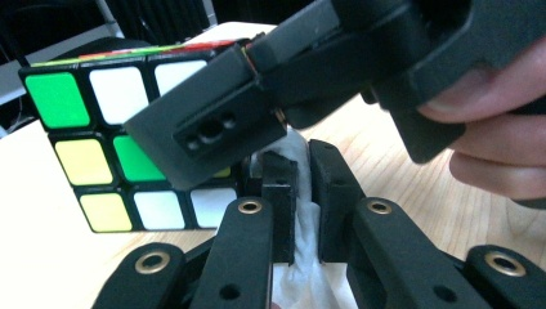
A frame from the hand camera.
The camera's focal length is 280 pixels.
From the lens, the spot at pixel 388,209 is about 81 mm away.
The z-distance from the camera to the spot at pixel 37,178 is 257 mm.
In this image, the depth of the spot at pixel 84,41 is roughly 1511 mm.
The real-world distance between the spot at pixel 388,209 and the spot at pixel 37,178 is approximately 307 mm.
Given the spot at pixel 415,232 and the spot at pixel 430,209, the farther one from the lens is the spot at pixel 430,209.
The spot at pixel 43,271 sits 182 mm from the camera.
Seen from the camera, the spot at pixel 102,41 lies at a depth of 1146 mm.
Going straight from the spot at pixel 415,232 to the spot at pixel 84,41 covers 1899 mm.
